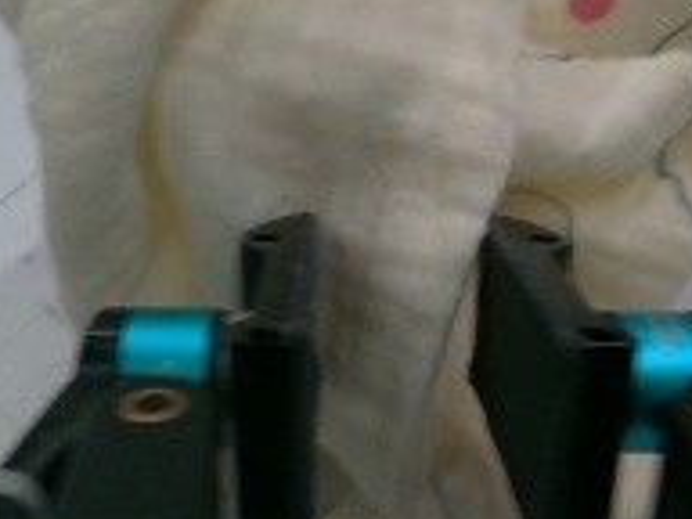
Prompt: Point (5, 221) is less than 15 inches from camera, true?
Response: Yes

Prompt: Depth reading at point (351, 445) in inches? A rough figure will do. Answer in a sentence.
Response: In camera coordinates, point (351, 445) has a depth of 4 inches.

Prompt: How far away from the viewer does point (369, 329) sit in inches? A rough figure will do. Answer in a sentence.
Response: In this image, the depth of point (369, 329) is roughly 4 inches.

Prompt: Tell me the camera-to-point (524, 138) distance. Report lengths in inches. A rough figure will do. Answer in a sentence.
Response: Point (524, 138) has a depth from the camera of 4 inches.

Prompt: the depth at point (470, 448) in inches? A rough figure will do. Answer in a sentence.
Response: Measured from the camera, point (470, 448) is 4 inches away.

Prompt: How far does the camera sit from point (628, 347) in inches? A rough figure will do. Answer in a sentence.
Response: The distance from the camera to point (628, 347) is 3 inches.

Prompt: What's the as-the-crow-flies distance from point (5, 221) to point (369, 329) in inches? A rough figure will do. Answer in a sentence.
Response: The distance of point (5, 221) from point (369, 329) is about 5 inches.

